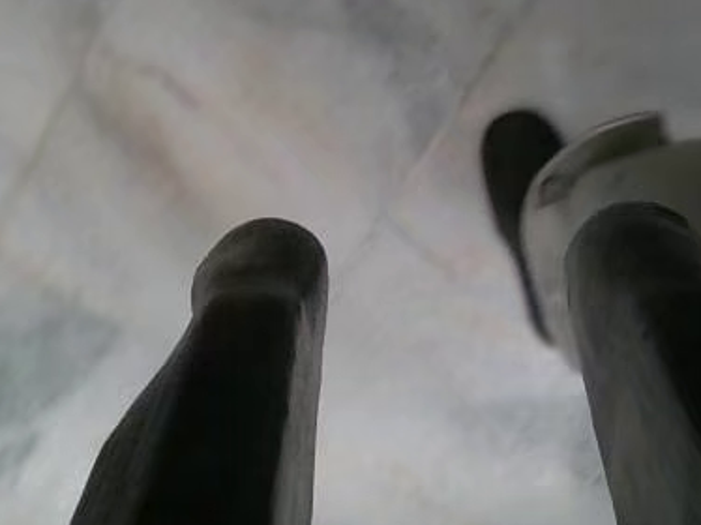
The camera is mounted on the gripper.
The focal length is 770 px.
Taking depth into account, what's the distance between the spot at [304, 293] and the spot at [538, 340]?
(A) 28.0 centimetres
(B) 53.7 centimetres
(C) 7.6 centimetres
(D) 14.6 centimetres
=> (B)
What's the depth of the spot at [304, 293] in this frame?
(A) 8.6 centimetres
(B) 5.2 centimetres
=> (A)
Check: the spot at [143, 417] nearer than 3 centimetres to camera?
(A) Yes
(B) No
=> (B)
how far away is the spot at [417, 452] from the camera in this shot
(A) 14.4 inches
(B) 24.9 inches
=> (B)
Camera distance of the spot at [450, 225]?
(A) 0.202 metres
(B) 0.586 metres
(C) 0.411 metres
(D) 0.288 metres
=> (B)
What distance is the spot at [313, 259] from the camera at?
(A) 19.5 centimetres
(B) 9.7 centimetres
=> (B)
